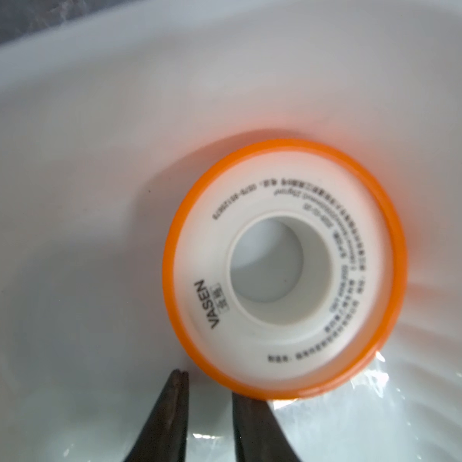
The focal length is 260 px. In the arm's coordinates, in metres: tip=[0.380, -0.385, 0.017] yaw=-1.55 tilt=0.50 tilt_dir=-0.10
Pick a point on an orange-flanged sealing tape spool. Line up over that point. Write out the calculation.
Orange-flanged sealing tape spool: pixel (350, 312)
Where the gripper would land: (208, 372)
Offset right in the image ≈ 0.043 m
Offset up in the image ≈ 0.027 m
Image right, in the arm's axes = (cos(yaw), sin(yaw)) = (cos(-1.55), sin(-1.55)) = (0.021, -1.000)
Image up, in the arm's axes = (-sin(yaw), cos(yaw)) = (1.000, 0.021)
Move = offset right × image right + offset up × image up = 0.043 × (0.021, -1.000) + 0.027 × (1.000, 0.021) = (0.028, -0.042) m
New position = tip + move = (0.380, -0.385) + (0.028, -0.042) = (0.408, -0.427) m
Length of the move = √(0.028² + (-0.042)²) = 0.050 m
Already lined up (within 0.02 m)? 0.050 ≥ 0.02, so no
